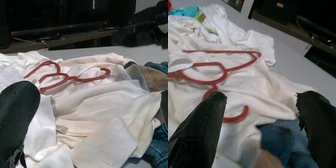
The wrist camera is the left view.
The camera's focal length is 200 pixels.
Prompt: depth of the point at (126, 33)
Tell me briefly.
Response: It's about 26.6 cm away.

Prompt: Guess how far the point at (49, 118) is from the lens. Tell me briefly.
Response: Depth: 25.7 cm.

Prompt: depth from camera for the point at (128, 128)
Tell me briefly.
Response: Looks like 24.2 cm.

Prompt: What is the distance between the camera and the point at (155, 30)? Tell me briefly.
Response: 24.1 cm.

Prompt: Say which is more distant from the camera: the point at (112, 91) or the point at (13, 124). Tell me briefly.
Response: The point at (112, 91) is the farther one.

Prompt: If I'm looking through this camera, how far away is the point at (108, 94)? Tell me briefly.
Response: It's roughly 31.5 cm from the lens.

